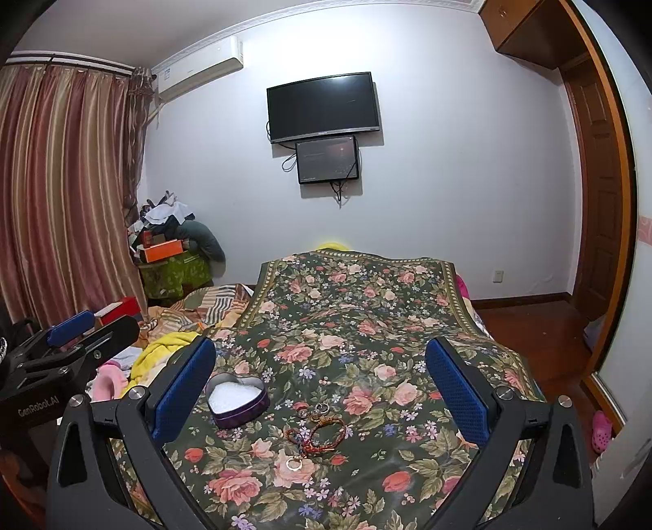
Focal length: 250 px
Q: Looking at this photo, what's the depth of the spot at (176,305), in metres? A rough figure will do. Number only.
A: 1.24
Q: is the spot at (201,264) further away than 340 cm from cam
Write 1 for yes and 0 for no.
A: 0
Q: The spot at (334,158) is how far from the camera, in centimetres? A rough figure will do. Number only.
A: 148
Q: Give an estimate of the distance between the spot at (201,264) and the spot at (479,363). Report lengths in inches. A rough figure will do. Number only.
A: 75
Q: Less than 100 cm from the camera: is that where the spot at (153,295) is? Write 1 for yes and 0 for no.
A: 0
